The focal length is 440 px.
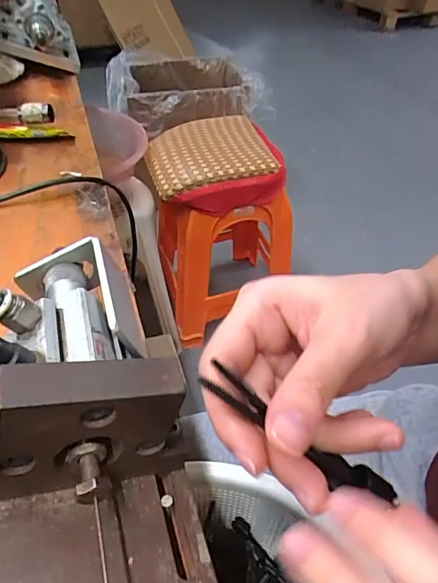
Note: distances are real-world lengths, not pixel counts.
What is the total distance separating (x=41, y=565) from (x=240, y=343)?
0.122m

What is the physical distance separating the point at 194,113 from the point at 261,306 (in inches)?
56.94

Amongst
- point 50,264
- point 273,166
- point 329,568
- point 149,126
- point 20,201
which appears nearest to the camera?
point 329,568

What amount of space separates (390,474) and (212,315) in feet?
2.665

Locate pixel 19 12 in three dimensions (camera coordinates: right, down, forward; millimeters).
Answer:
(-302, -423, 660)

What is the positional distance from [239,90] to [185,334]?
0.866 metres

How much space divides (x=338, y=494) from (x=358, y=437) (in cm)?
3.0

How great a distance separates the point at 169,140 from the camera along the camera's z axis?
1.035 m

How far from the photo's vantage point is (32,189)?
0.439m

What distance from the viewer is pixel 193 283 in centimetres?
113.7

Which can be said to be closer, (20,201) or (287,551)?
(287,551)

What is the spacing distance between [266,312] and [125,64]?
1.711 metres

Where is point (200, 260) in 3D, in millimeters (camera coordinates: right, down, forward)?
(-46, -79, 1097)

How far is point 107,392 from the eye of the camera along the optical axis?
0.168 m

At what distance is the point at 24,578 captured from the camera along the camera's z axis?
6.84 inches

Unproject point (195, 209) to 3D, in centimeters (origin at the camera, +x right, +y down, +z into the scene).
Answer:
(-5.3, -18.5, 98.4)

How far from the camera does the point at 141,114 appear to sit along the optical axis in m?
1.502

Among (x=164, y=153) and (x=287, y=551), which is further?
(x=164, y=153)

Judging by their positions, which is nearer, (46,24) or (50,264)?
(50,264)

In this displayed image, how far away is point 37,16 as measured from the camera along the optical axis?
2.197 ft

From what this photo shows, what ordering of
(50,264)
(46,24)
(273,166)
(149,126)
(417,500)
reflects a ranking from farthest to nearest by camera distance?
1. (149,126)
2. (273,166)
3. (46,24)
4. (417,500)
5. (50,264)

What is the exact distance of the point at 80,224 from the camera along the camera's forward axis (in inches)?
16.54

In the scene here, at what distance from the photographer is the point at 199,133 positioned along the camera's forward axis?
1.069 meters
